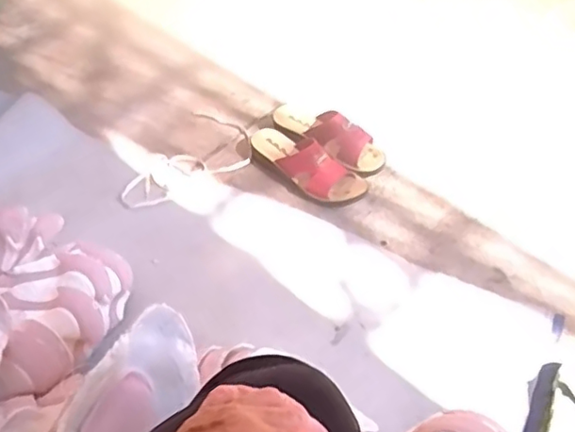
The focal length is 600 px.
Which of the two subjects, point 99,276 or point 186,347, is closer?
point 186,347

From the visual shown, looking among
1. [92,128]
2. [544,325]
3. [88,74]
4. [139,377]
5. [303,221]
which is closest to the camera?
[139,377]

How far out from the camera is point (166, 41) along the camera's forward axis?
50.52 inches

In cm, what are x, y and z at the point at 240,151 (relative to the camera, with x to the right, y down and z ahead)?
(-8.5, -11.7, 108.2)

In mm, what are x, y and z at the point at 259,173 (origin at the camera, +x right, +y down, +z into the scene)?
(-49, -76, 1056)

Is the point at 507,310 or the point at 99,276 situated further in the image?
the point at 507,310

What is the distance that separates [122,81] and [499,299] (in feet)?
2.678

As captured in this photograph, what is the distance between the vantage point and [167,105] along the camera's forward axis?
1.160 metres

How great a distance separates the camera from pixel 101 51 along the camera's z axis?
1.250m

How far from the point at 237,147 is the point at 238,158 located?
0.084 ft

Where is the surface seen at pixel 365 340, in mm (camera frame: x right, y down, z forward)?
(110, 176, 845)

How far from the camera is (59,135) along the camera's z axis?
1.063 metres

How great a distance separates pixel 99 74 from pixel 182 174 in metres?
0.337

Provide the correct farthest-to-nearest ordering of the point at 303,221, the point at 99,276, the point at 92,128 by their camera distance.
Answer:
the point at 92,128
the point at 303,221
the point at 99,276

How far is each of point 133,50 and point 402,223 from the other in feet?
2.247

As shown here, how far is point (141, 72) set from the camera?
3.994 ft

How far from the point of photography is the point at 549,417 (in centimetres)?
76.0

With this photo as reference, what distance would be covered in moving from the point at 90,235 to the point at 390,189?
1.661 feet

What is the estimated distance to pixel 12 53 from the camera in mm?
1248

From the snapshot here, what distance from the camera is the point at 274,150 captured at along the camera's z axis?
41.44 inches

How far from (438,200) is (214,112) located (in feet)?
1.502

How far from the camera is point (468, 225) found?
3.226ft

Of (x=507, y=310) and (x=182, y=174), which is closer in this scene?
(x=507, y=310)
